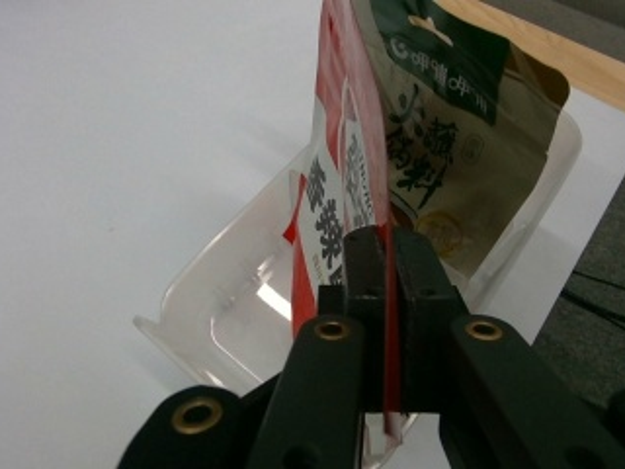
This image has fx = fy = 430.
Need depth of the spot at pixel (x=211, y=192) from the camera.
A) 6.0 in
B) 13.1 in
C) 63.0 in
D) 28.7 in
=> B) 13.1 in
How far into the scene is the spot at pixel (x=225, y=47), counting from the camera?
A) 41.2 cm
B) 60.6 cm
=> A) 41.2 cm
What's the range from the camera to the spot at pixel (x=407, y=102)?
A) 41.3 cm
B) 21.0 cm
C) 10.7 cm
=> B) 21.0 cm
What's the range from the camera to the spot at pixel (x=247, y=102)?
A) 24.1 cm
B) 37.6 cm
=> B) 37.6 cm
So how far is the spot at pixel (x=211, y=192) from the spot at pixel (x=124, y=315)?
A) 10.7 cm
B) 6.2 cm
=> A) 10.7 cm
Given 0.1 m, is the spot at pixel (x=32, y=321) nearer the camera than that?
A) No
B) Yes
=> A) No
